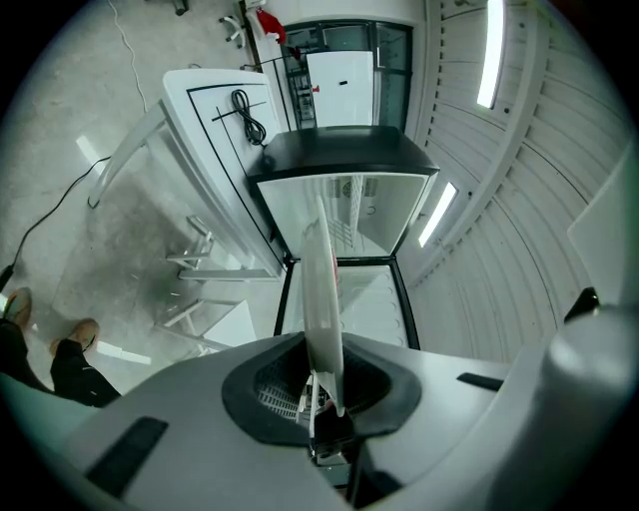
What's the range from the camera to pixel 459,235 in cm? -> 176.6 cm
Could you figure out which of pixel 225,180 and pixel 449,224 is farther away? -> pixel 449,224
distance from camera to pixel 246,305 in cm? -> 92.1 cm
